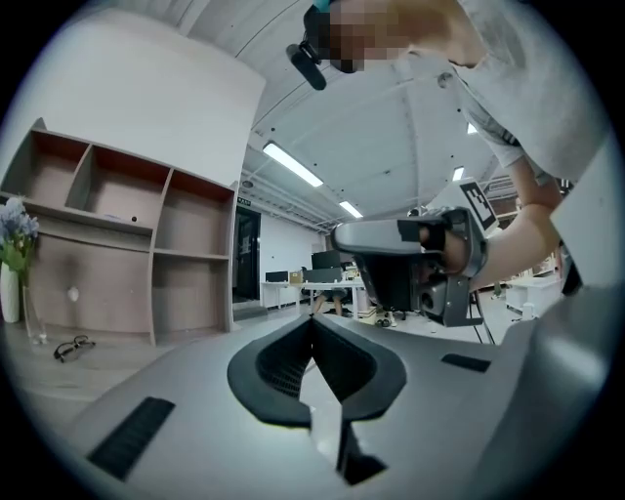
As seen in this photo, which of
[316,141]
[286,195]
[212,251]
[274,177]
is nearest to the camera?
[212,251]

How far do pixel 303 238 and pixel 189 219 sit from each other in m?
4.22

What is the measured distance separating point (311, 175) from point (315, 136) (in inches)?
22.67

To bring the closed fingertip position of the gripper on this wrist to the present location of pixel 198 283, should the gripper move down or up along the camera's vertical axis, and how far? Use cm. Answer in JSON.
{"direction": "down", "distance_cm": 7.8}

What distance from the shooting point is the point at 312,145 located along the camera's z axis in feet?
6.41

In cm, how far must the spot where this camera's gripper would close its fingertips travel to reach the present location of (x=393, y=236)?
8.6

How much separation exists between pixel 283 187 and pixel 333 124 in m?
1.65

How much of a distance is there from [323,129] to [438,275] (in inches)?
89.86

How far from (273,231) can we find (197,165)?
3404 mm

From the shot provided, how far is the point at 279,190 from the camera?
2893 millimetres

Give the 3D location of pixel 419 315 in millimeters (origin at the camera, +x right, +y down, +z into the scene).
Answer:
(1926, 1206, 2160)

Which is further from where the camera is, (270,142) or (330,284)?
(330,284)

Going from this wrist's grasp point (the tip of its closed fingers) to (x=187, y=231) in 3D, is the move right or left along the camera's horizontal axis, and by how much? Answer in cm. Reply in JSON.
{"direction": "left", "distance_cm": 47.2}

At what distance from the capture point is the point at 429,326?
65.74 inches

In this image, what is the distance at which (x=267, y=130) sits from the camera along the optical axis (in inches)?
63.38

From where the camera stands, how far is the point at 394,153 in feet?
6.84

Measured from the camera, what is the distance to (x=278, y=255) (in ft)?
12.67

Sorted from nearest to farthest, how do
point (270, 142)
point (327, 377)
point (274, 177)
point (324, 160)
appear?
point (327, 377) → point (270, 142) → point (324, 160) → point (274, 177)

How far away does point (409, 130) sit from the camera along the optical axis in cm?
156.9

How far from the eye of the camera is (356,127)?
1.64 metres

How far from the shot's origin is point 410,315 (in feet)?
7.46

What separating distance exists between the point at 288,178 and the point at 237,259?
232.4 centimetres

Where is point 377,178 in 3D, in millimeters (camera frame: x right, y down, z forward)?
(1387, -1496, 2792)

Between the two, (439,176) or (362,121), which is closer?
(362,121)

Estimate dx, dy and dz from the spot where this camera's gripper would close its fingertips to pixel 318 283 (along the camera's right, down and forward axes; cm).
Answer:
(11.2, 54.3, 235.4)

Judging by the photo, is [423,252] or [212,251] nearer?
[423,252]

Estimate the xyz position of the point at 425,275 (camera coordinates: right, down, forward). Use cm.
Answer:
(11.7, 2.8, 12.9)
